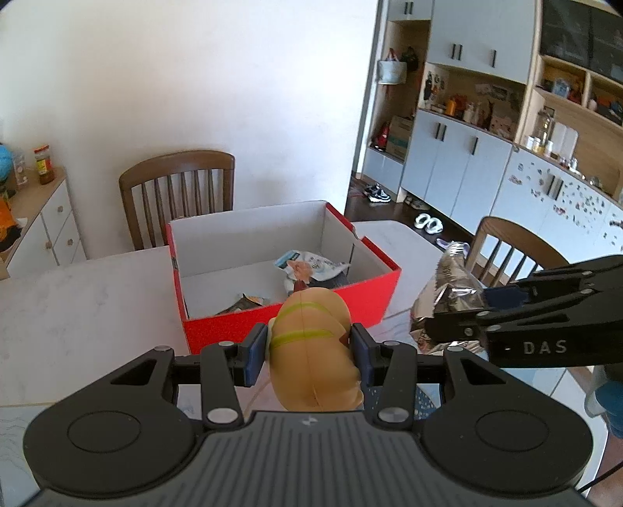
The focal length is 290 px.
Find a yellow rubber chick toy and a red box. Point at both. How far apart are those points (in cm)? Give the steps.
Yellow rubber chick toy: pixel (314, 374), depth ≈ 11.6 cm
Red box: pixel (224, 256), depth ≈ 47.5 cm
Difference across the image ≈ 15.4 cm
Depth difference = 47.5 − 11.6 = 35.9 cm
Distance = √(difference across the image² + depth difference²) = √(15.4² + 35.9²) = 39.1 cm
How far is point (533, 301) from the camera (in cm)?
15.9
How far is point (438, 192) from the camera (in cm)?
229.0
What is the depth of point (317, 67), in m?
1.01
